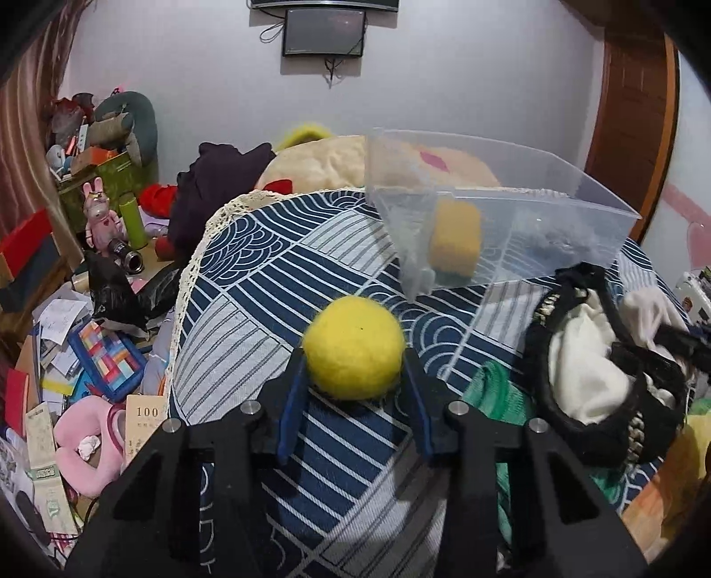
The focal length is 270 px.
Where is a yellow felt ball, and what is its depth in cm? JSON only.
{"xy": [354, 342], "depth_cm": 10.8}
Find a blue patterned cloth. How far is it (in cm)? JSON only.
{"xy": [354, 504], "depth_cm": 9.0}
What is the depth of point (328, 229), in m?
0.23
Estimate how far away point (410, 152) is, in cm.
25.3
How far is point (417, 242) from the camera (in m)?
0.14
